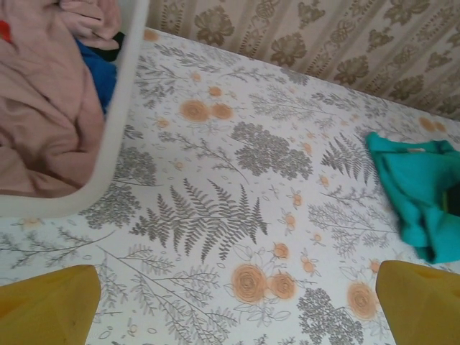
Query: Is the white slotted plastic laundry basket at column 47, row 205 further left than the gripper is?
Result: yes
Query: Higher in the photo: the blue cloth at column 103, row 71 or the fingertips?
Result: the blue cloth at column 103, row 71
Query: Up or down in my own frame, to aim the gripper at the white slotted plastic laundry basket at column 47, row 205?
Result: down
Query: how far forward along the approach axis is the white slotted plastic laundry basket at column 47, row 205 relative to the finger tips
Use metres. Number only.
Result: 0.083
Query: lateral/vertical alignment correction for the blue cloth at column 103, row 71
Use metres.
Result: left by 0.129, up by 0.043
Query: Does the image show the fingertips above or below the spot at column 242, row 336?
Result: above
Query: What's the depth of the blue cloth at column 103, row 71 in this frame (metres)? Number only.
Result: 0.271
